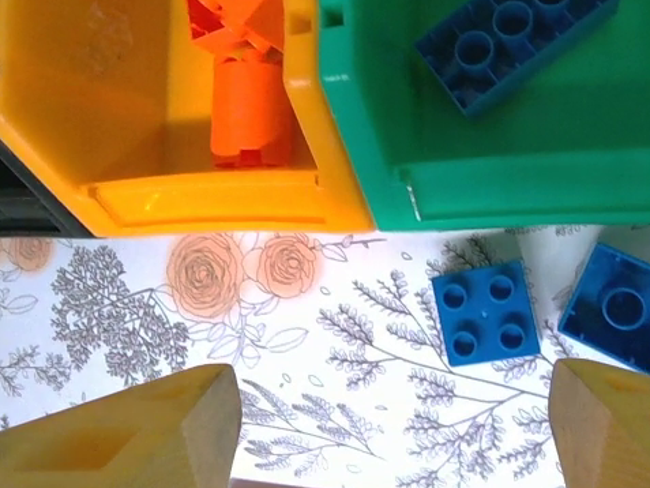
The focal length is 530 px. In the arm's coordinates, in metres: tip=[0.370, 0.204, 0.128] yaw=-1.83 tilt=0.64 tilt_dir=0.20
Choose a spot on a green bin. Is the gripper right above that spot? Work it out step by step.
Green bin: pixel (562, 190)
Where the gripper would land: (479, 320)
Error right in the picture ~ 0.029 m
Error up in the picture ~ 0.041 m
Picture right, in the arm's axes = (cos(yaw), sin(yaw)) = (cos(-1.83), sin(-1.83)) = (-0.256, -0.967)
Picture up, in the arm's axes = (-sin(yaw), cos(yaw)) = (0.967, -0.256)
Move = error right * picture right + error up * picture up = 0.029 * (-0.256, -0.967) + 0.041 * (0.967, -0.256) = (0.032, -0.039) m
Target = tip + move = (0.370, 0.204) + (0.032, -0.039) = (0.402, 0.165) m
Distance to move = sqrt(0.032**2 + (-0.039)**2) = 0.050 m
Lined up (within 0.02 m)? 0.050 >= 0.02, so no
